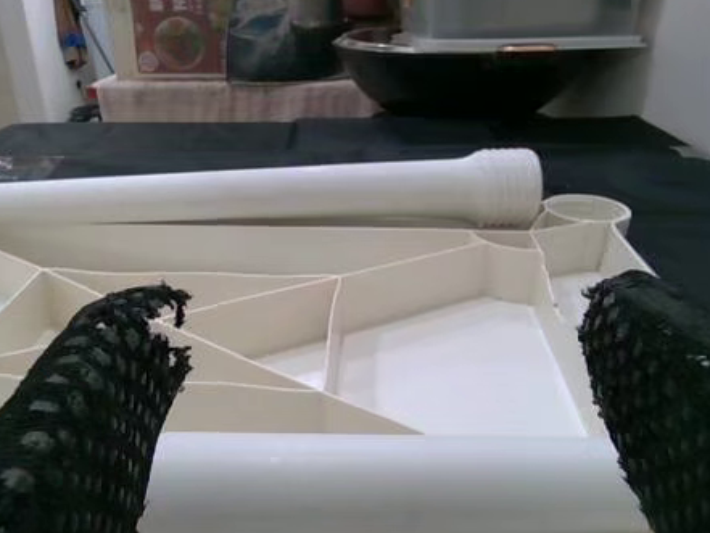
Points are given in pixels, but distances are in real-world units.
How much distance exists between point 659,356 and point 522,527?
0.100 meters

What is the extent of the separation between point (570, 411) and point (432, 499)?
0.135 m

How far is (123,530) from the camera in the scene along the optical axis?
7.5cm

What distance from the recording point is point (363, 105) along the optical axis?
1042 millimetres

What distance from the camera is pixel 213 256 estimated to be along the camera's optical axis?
387mm

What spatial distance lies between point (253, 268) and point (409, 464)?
0.238 m

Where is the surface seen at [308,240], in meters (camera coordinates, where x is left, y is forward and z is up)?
(0.029, 0.386, 0.015)

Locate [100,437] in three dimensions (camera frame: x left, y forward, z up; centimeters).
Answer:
(2.9, 7.2, -1.9)

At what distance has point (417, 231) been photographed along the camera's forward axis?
0.383 m

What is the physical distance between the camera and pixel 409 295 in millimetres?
347

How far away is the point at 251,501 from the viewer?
0.157 meters

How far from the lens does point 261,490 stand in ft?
0.516

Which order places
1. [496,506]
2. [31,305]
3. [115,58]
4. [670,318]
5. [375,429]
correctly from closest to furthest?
[670,318]
[496,506]
[375,429]
[31,305]
[115,58]

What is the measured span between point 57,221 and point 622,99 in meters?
0.673

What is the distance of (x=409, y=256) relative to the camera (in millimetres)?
383

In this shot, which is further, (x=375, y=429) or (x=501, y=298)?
(x=501, y=298)

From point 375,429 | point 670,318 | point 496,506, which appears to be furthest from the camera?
point 375,429

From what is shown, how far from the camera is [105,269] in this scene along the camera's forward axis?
0.390 m

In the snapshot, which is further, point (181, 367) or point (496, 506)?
point (496, 506)

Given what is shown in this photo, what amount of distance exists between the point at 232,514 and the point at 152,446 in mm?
79

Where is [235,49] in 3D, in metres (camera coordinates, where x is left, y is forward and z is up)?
(0.195, 1.051, 0.353)

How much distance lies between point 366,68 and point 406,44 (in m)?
0.065
